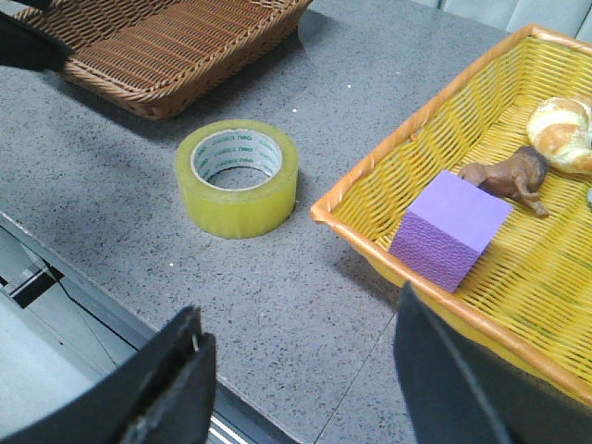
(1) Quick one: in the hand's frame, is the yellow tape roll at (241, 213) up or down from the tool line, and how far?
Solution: Down: 0.065m
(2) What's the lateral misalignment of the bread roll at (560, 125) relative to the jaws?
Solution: Right: 0.250m
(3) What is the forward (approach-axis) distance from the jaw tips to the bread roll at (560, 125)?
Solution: 0.345m
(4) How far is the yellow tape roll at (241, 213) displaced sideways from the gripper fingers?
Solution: Left: 0.048m
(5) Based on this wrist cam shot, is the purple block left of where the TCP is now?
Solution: No
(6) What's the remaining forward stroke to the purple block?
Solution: 0.212m
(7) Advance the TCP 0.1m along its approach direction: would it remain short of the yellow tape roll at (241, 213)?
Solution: Yes
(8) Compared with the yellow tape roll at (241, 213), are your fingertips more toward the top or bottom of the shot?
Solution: Bottom
